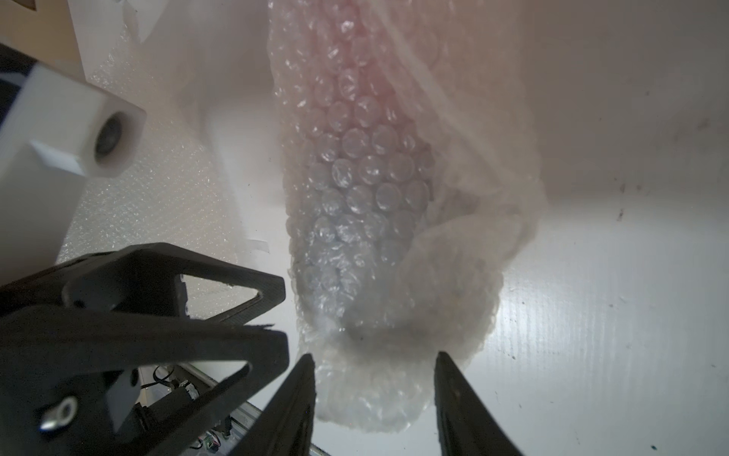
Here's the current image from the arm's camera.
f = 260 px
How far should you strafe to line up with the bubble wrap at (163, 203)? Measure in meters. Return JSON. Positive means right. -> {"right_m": -0.294}
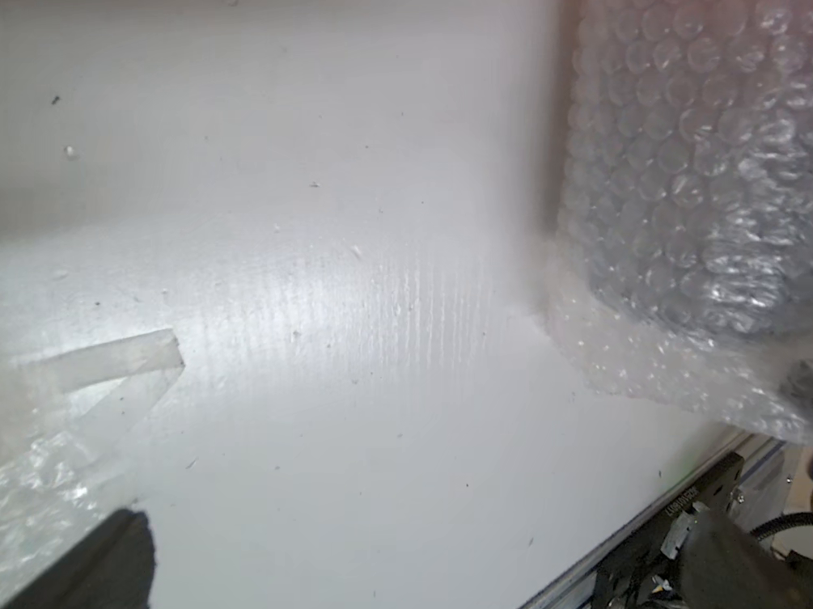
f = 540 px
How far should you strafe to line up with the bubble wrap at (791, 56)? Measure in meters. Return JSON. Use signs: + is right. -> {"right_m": 0.108}
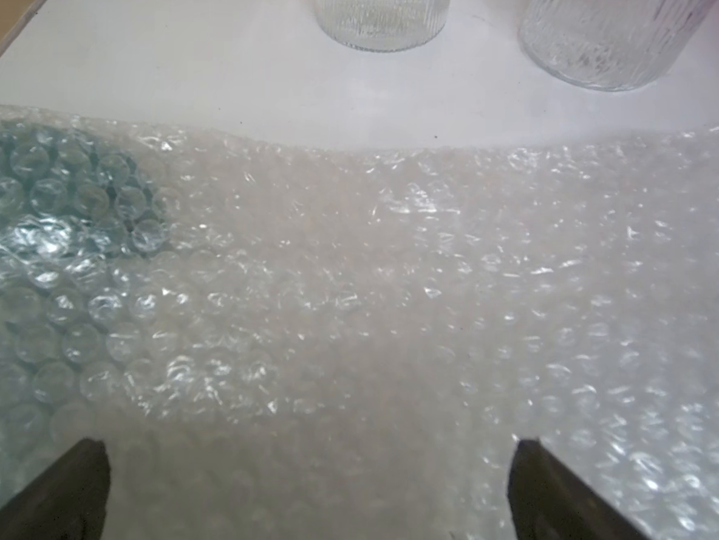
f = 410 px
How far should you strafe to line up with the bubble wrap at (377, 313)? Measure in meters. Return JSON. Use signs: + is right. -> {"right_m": 0.028}
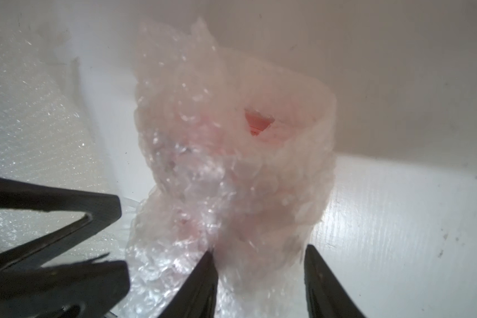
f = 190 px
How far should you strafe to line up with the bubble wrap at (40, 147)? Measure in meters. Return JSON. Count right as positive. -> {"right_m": -0.318}
